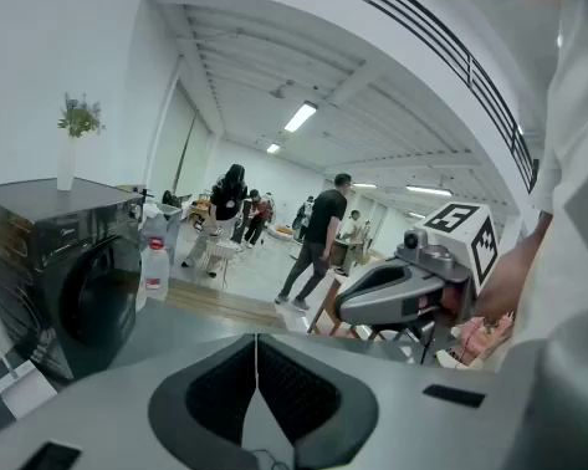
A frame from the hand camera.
So is the point at column 346, row 117 further from the camera than 1 meter, would you say? (Y/N)
Answer:
Y
Estimate how far from the lens the point at column 202, row 211 is.
Answer:
4.37 meters
Depth reading at the point at column 182, row 258?
Answer:
2.47 meters
